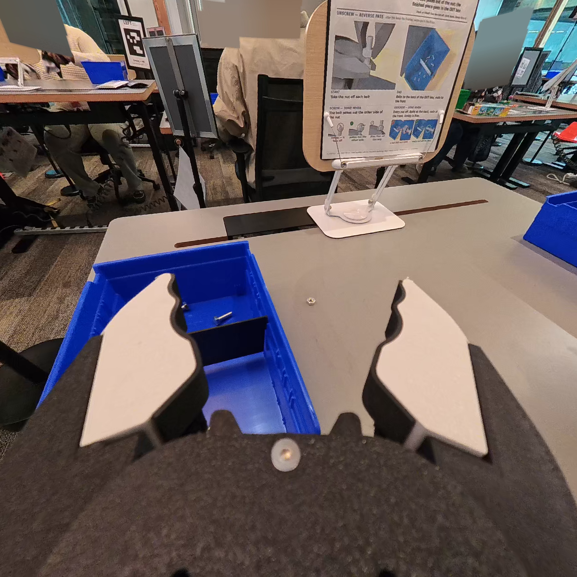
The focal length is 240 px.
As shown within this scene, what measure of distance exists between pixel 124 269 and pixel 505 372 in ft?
1.824

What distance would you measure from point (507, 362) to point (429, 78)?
1.707ft

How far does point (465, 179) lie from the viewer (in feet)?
2.856

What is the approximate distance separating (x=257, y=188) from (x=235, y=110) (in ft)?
1.200

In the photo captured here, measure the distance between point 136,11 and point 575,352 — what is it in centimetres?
682.4

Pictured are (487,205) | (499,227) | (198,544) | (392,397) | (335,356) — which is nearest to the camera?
(198,544)

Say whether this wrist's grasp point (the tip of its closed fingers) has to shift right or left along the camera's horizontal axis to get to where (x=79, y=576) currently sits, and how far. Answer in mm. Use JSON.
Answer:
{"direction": "left", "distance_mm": 30}

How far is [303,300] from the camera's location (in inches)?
16.96

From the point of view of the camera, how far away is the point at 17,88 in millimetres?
1245

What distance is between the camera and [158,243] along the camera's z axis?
1.776 feet

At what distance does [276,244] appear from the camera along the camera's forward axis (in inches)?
21.71

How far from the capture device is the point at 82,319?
272 mm

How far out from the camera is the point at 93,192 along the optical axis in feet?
7.020

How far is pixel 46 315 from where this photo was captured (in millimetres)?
1318

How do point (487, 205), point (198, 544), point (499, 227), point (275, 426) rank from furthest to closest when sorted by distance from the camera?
1. point (487, 205)
2. point (499, 227)
3. point (275, 426)
4. point (198, 544)

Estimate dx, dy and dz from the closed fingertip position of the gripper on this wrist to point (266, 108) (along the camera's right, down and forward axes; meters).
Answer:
(-0.090, -0.732, 0.855)

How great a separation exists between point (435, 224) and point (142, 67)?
267.6cm

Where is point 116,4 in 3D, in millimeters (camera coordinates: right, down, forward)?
(-3165, -5225, 4461)

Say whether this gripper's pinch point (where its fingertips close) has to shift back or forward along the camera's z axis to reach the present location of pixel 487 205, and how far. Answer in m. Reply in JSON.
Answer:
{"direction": "forward", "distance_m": 0.581}

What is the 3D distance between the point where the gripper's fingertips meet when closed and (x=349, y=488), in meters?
0.110

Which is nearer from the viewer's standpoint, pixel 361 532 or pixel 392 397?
pixel 361 532

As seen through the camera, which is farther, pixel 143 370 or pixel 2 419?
pixel 2 419

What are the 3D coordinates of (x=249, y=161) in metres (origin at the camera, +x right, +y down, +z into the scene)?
(-0.212, -0.689, 1.317)

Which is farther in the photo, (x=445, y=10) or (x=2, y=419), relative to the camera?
(x=2, y=419)

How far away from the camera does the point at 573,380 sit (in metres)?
0.335

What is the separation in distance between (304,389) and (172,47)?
3.998 feet

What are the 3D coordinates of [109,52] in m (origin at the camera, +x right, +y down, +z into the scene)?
(-3.411, -4.499, 4.613)
